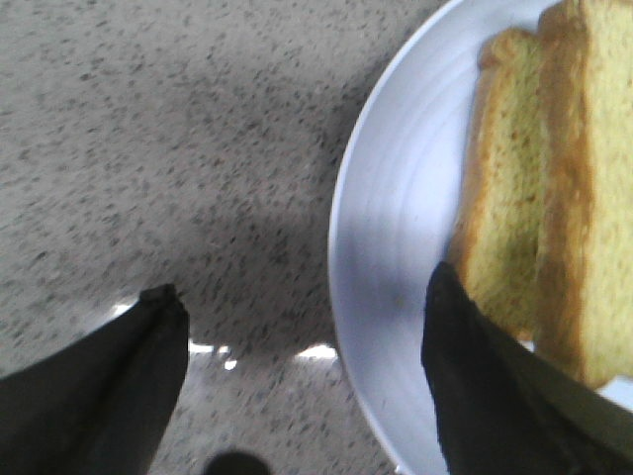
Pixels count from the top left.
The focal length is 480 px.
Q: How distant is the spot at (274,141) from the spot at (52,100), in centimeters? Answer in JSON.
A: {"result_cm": 8.7}
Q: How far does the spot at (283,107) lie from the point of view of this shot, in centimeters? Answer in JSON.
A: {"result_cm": 20.0}
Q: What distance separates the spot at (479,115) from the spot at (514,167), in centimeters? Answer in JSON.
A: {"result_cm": 2.4}
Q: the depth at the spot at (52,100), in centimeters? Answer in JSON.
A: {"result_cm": 19.2}
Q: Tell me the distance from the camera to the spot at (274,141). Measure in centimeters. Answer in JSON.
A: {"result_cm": 19.9}
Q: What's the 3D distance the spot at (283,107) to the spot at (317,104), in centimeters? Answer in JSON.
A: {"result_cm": 1.4}
